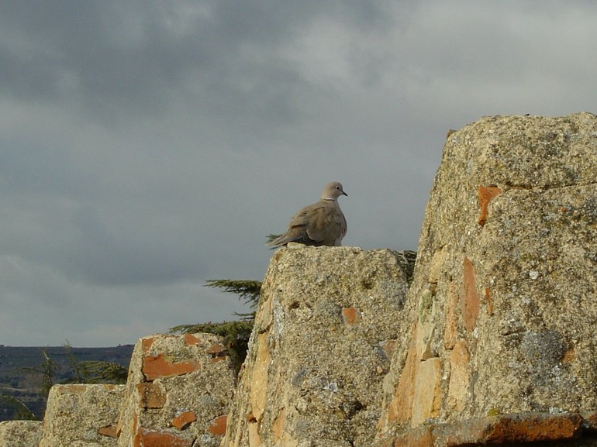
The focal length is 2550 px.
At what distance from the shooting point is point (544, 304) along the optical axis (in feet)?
25.8

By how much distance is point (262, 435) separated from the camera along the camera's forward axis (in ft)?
40.9

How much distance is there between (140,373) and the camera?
56.7 feet

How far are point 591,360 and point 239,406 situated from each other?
19.8ft

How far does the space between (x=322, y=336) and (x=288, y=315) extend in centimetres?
27

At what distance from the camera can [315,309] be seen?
12414mm

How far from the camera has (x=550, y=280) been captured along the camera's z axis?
794 centimetres

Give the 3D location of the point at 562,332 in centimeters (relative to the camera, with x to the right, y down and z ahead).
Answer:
(80, 33, 775)

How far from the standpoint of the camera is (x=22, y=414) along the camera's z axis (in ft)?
184

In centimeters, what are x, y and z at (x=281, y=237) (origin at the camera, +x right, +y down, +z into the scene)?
(-10, 8, 1495)

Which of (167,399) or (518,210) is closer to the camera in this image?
(518,210)

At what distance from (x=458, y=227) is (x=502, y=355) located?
114 centimetres

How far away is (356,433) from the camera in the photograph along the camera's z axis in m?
11.7

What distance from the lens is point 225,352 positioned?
17532 millimetres

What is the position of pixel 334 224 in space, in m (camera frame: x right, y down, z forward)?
(0.21, 0.00, 14.87)

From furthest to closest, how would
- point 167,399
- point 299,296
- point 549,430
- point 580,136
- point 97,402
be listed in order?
1. point 97,402
2. point 167,399
3. point 299,296
4. point 580,136
5. point 549,430

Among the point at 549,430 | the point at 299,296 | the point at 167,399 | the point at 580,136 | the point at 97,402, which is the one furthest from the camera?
the point at 97,402

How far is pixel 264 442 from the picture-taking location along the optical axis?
12.3m

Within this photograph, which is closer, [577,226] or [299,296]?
[577,226]

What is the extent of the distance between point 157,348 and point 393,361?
25.1 feet

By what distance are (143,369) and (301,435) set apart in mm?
5804

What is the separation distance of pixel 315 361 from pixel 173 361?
5373mm
